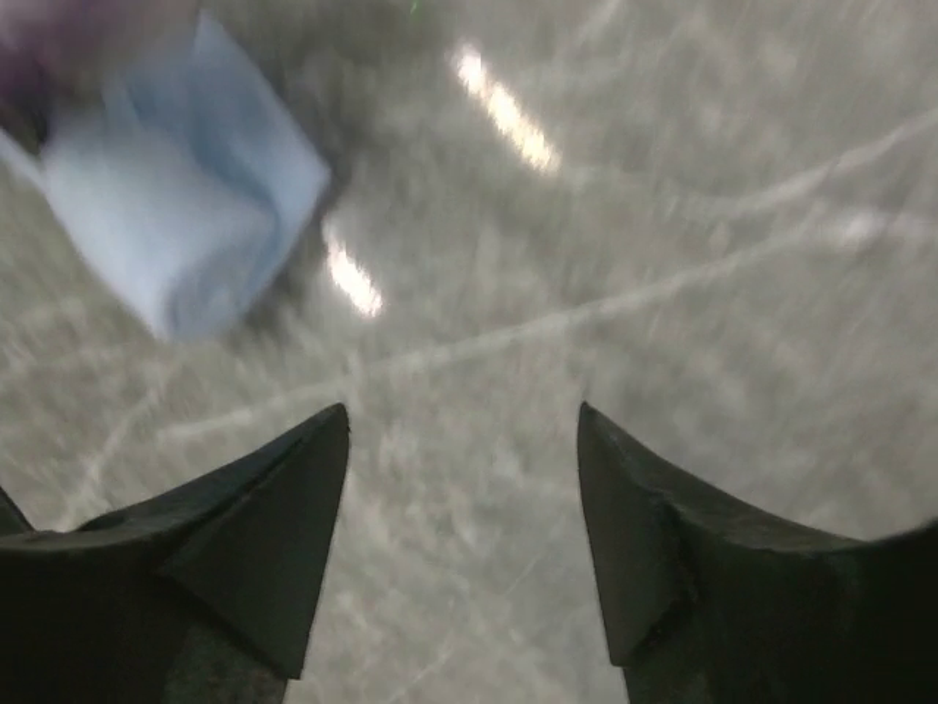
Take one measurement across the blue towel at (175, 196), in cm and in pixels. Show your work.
Actual size ~ 11.1 cm
Opposite edges: (86, 261), (288, 115)
Size in the image = sqrt((288 - 86)**2 + (261 - 115)**2) = 249 px
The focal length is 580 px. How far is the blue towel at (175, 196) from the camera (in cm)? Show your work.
Depth = focal length * actual size / size in the image = 580 * 11.1 / 249 = 25.9 cm
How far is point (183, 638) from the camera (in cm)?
6.8
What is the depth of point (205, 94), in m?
0.272
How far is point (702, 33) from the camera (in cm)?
24.1
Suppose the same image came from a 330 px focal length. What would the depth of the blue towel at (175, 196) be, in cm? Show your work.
Depth = focal length * actual size / size in the image = 330 * 11.1 / 249 = 14.7 cm
